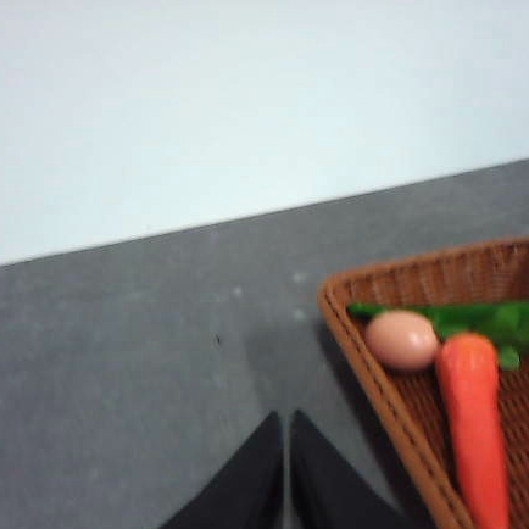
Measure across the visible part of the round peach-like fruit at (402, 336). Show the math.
True size ≈ 4.4 cm
Edge pixels: (402, 310), (402, 369)
Size in the image = 369 - 310 = 59 px
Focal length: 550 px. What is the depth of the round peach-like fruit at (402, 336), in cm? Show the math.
Distance = focal length · true size / size in the image = 550 · 4.4 / 59 = 41.0 cm
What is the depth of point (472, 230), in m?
0.649
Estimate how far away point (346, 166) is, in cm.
78.4
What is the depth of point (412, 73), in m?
0.740
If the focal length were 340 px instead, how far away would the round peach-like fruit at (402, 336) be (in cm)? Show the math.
Distance = focal length · true size / size in the image = 340 · 4.4 / 59 = 25.4 cm
